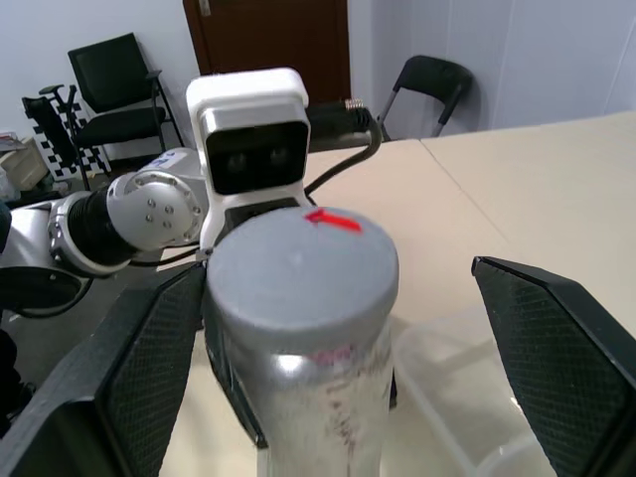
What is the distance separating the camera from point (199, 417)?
0.30 metres

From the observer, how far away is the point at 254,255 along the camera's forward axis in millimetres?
98

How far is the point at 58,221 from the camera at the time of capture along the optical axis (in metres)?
0.27

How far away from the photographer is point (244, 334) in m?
0.08

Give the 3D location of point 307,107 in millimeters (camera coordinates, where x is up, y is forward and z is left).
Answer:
(57, 172, 2)

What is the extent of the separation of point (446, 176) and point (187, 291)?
0.56 meters

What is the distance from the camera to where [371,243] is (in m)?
0.10

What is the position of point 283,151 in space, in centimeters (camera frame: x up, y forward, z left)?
(3.6, 16.3, 1.2)

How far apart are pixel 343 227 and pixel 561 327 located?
5.4cm

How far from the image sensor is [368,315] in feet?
0.27

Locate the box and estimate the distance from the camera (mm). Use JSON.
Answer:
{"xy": [452, 397], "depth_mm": 297}

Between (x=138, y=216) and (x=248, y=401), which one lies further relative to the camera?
(x=138, y=216)

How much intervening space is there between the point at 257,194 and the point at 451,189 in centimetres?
44.3

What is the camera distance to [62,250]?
10.82 inches

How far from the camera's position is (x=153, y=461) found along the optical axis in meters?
0.07

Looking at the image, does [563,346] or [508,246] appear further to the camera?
[508,246]

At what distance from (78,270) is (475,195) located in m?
0.48

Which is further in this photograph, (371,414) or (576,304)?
(371,414)
